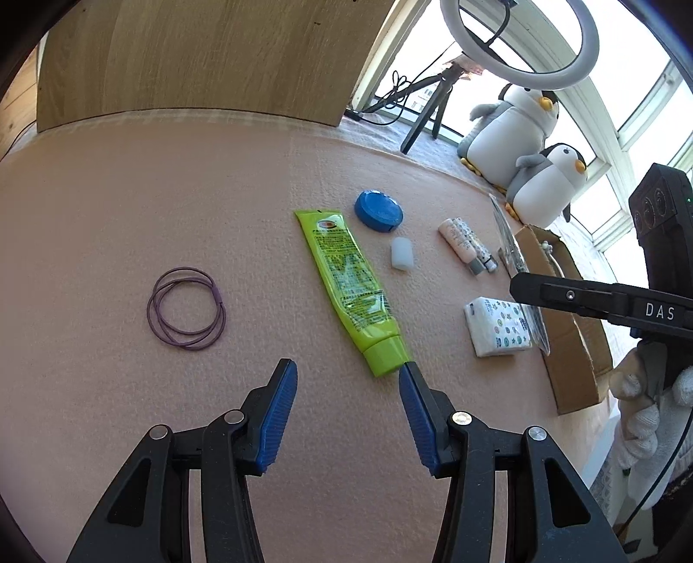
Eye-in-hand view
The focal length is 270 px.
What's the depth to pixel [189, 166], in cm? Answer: 20.7cm
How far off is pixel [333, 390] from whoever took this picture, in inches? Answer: 6.5in
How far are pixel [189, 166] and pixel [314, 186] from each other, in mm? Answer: 131mm
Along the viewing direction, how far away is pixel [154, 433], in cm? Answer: 6.2cm
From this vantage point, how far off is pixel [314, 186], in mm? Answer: 254mm
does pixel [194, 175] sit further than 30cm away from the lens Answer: no
